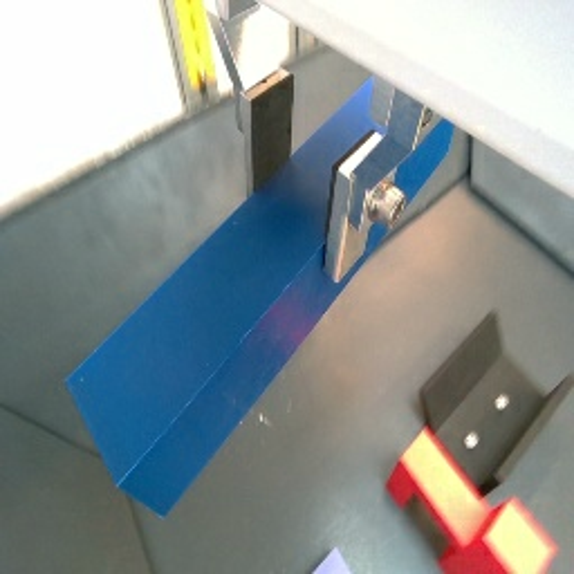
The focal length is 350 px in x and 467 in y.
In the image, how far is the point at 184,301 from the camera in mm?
142

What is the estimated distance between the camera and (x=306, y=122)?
44.4 cm

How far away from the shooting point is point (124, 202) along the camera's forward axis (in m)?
0.352

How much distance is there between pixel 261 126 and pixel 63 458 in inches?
12.02

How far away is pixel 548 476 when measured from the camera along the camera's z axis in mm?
338

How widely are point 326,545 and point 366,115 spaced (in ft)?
0.914

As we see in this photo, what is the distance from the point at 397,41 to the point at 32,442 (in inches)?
14.58

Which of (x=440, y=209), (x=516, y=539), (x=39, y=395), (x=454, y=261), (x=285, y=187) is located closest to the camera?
(x=285, y=187)

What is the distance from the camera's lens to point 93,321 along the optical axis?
34.3 cm

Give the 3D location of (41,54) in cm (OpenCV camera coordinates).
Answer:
(-26.1, -19.2, 38.0)

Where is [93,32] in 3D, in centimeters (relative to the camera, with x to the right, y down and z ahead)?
(-21.0, -21.6, 39.0)

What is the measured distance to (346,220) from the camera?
0.437 ft

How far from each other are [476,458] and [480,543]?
12.0 cm

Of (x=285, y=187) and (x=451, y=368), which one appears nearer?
(x=285, y=187)

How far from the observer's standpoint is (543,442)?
0.352 meters

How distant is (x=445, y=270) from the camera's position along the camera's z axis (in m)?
0.455

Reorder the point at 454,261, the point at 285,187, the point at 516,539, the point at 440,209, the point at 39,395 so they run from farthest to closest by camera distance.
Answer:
the point at 440,209, the point at 454,261, the point at 39,395, the point at 516,539, the point at 285,187

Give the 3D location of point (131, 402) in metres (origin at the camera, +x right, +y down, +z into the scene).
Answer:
(-0.053, 0.030, 0.124)

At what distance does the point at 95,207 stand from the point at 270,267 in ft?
0.879

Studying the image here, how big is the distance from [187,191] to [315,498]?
10.59 inches

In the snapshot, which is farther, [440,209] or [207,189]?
[440,209]

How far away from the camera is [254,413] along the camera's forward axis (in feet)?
1.242

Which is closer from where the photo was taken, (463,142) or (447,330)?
(447,330)
